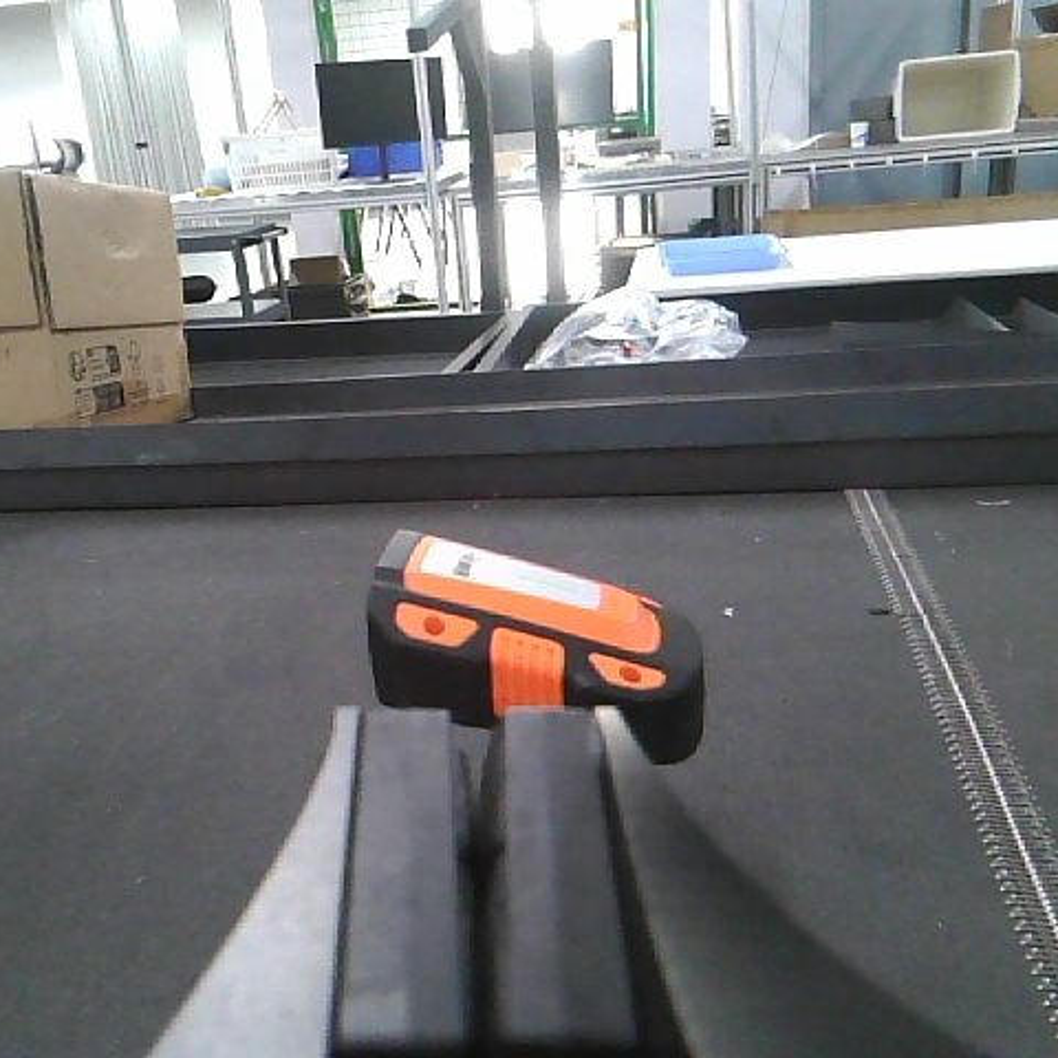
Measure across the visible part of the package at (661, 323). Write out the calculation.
Physical size ≈ 26.5 cm
Opposite edges: (556, 329), (737, 320)
Size in pixels = √((737 − 556)² + (329 − 320)²) = 181 px
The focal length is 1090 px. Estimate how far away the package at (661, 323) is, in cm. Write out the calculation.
Distance = focal length × physical size ÷ size in pixels = 1090 × 26.5 ÷ 181 = 159.6 cm
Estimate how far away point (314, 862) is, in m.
0.093
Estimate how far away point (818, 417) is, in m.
0.826
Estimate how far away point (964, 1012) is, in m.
0.375
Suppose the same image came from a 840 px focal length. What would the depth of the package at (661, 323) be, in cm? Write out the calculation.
Distance = focal length × physical size ÷ size in pixels = 840 × 26.5 ÷ 181 = 123.0 cm
